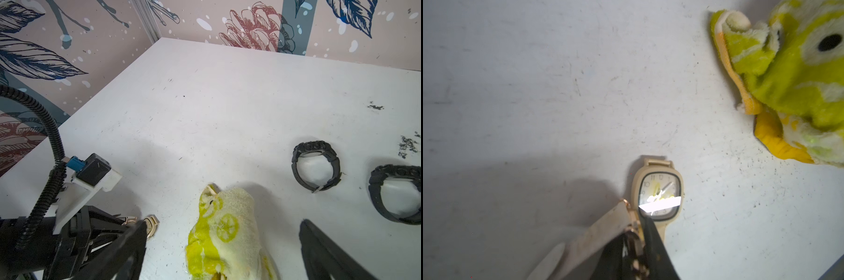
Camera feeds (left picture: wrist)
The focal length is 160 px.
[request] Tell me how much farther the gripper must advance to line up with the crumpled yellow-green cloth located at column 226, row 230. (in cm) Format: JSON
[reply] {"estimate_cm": 6.4}
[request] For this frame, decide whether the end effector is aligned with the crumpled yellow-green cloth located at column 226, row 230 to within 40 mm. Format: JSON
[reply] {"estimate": false}
